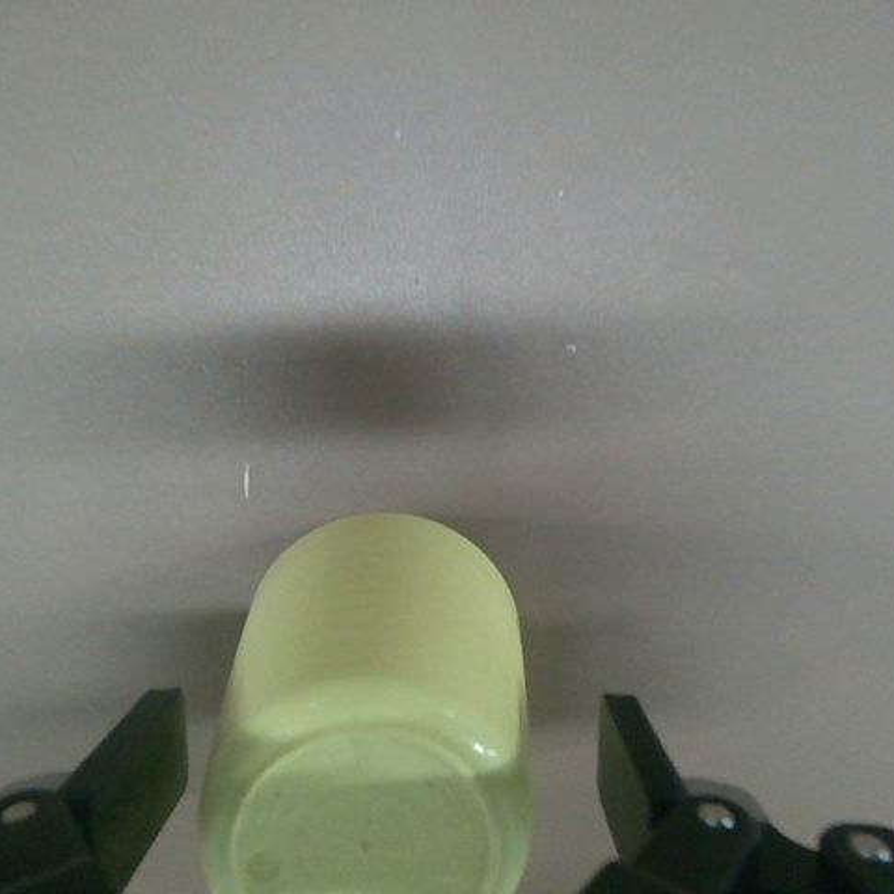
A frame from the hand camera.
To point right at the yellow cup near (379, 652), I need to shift 0.002 meters to the left and 0.028 meters up.
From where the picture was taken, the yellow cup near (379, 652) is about 0.126 meters away.
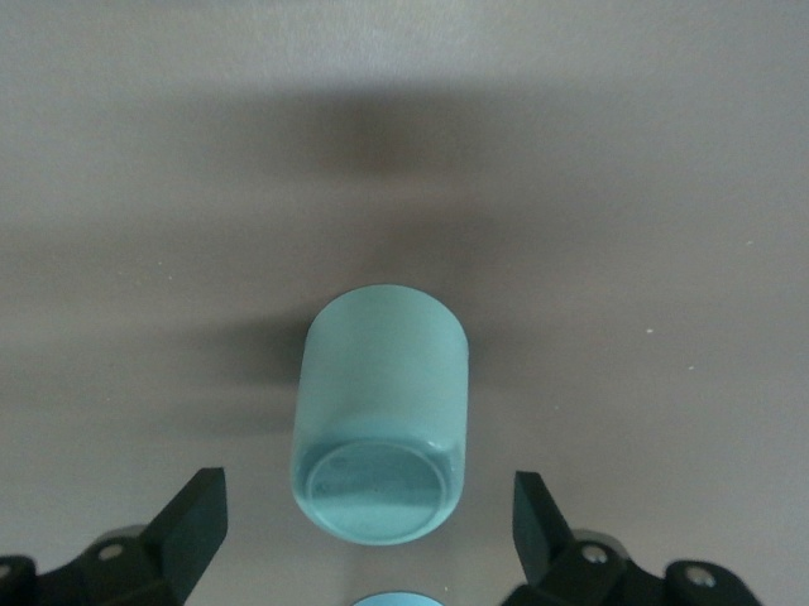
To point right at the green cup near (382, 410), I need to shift 0.003 meters to the right and 0.029 meters up.
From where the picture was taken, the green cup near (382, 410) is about 0.149 meters away.
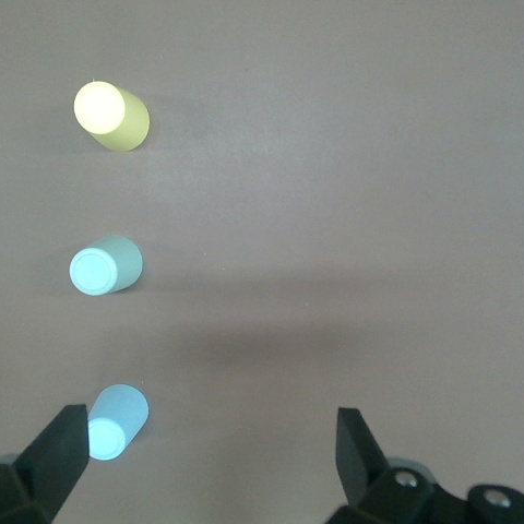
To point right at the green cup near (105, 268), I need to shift 0.146 meters to the left and 0.017 meters up.
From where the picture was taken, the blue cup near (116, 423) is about 0.514 meters away.
